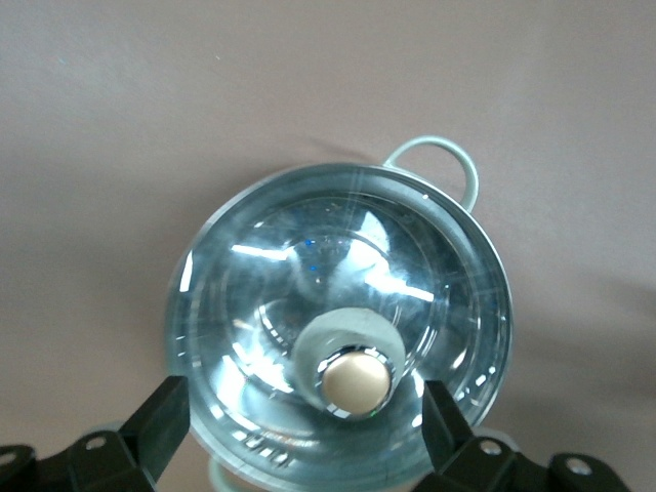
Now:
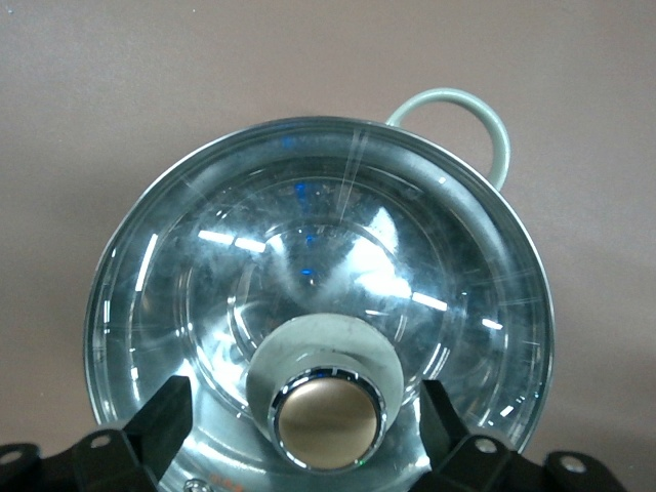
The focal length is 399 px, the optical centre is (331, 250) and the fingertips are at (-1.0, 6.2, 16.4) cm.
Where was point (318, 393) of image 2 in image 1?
[348, 363]
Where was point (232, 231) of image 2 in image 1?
[259, 245]
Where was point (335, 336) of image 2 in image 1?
[356, 323]
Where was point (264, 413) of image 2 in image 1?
[310, 381]
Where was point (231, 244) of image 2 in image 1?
[259, 255]
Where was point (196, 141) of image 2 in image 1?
[221, 167]
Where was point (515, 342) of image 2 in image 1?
[485, 324]
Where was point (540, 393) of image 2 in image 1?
[503, 364]
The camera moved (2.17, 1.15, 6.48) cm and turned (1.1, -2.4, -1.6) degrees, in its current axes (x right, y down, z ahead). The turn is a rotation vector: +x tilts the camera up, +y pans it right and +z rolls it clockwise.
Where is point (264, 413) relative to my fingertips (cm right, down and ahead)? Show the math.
In image 1: (310, 381)
Lens distortion: small
Without the rotation = (310, 381) rotated by (-1.1, 2.4, 1.6) degrees = (323, 389)
Disparity in x = 323 − 264 = 59 px
Pixels from centre = 323 − 331 = -8 px
Depth = (focal length × move right − pixels from centre × move ahead) / disparity = (399 × 2.17 − (-8) × 6.48) / 59 = (865.83 − (-51.84)) / 59 = 917.67 / 59 = 15.6 cm
Right of the camera = (x − centre x) × depth / focal length = (264 − 331) × 15.6 / 399 = -2.6 cm
Down from the camera = (y − centre y) × depth / focal length = (413 − 250) × 15.6 / 399 = 6.4 cm
Offset = (right, down, depth) − fingertips = (-2.6, 6.4, 15.6) − (-1.0, 6.2, 16.4) = (-1.6, 0.2, -0.8) cm
Between the fingers? yes
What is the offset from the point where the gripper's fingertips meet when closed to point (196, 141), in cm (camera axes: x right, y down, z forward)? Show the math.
In image 1: (221, 167)
Lens distortion: small
Without the rotation = (221, 167) rotated by (-1.1, 2.4, 1.6) degrees = (241, 173)
Disparity in x = 241 − 196 = 45 px
Pixels from centre = 241 − 331 = -90 px
Depth = (focal length × move right − pixels from centre × move ahead) / disparity = (399 × 2.17 − (-90) × 6.48) / 45 = (865.83 − (-583.2)) / 45 = 1449.03 / 45 = 32.2 cm
Right of the camera = (x − centre x) × depth / focal length = (196 − 331) × 32.2 / 399 = -10.9 cm
Down from the camera = (y − centre y) × depth / focal length = (141 − 250) × 32.2 / 399 = -8.8 cm
Offset = (right, down, depth) − fingertips = (-10.9, -8.8, 32.2) − (-1.0, 6.2, 16.4) = (-9.9, -15.0, 15.8) cm
Between the fingers? no
